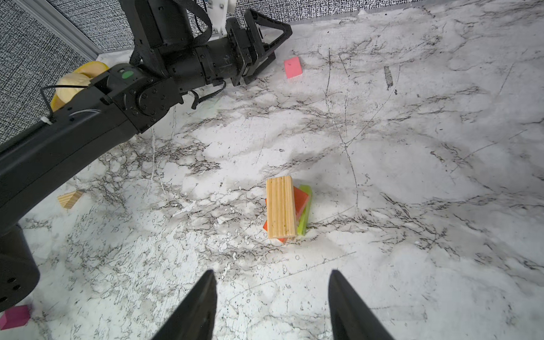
- Estimate the camera's range to the tower at (280, 207). [millimetres] Tell me briefly.
- Roughly 221 millimetres from the viewpoint.
- From this vantage point, how far off is the spot at (401, 225) in millimetres? Tell me briefly.
- About 261 millimetres.
- Guess how far the spot at (443, 84) is from the lens. [millimetres] Tell me briefly.
- About 305 millimetres from the camera.
